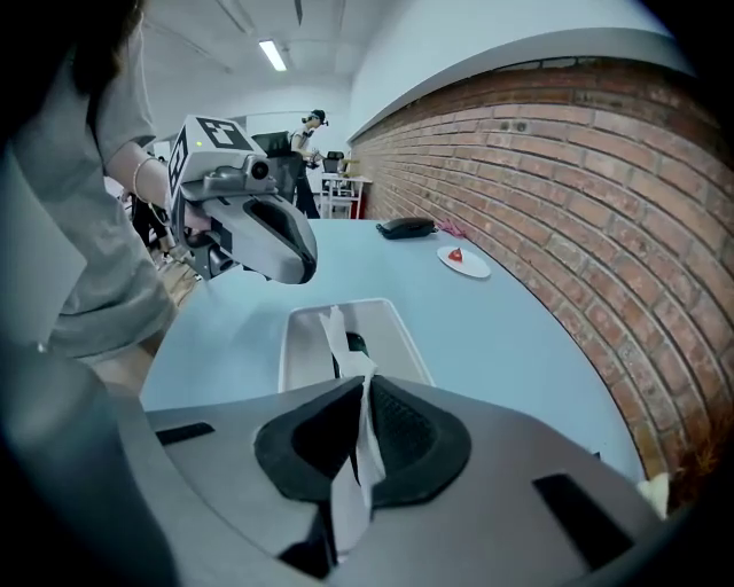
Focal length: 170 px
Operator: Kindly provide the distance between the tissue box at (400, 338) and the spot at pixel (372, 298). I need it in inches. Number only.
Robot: 3.5
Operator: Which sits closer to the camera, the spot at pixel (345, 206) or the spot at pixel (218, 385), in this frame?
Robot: spot at pixel (218, 385)
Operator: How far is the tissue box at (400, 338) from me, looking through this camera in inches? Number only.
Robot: 9.5
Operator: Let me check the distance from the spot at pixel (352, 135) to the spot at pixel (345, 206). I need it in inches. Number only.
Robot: 66.3
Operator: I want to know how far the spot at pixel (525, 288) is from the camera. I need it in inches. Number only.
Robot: 15.8
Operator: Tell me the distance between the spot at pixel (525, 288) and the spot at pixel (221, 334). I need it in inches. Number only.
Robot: 27.5
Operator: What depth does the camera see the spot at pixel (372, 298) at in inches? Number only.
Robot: 11.8
